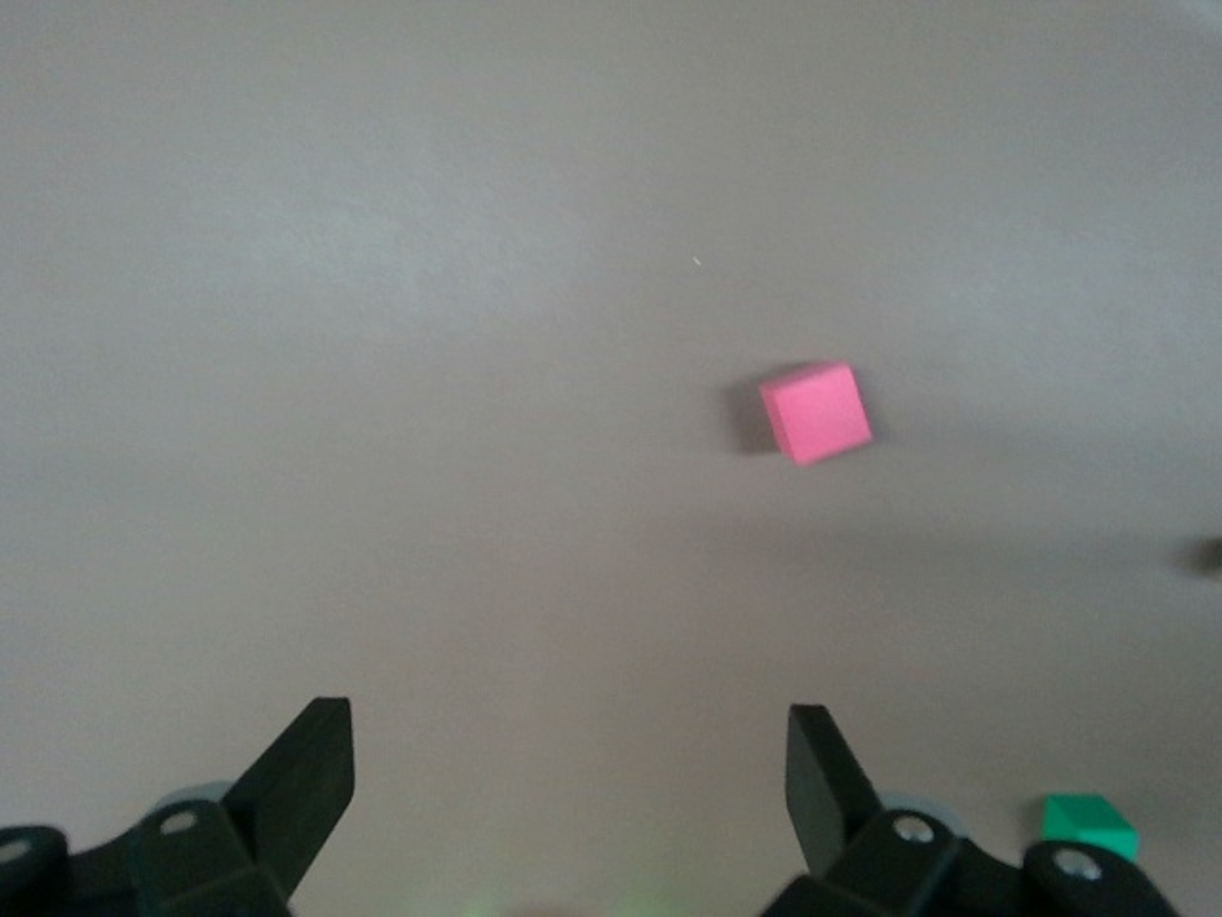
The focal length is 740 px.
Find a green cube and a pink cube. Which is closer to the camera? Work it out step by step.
Green cube: at (1083, 816), depth ≈ 64.6 cm
Pink cube: at (816, 411), depth ≈ 54.9 cm
Comparison: 54.9 < 64.6
Closer: pink cube
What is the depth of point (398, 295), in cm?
59.9
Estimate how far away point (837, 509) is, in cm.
62.6
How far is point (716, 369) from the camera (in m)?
0.606
